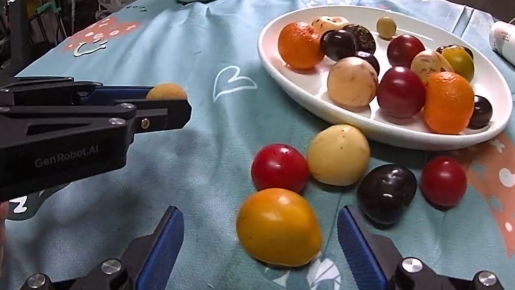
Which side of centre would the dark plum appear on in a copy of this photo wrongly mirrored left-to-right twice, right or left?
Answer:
right
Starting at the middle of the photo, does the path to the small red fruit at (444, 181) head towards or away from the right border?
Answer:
towards
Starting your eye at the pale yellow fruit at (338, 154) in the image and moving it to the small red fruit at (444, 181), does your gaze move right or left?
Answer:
right
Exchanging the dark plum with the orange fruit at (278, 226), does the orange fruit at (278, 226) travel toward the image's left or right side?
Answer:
right
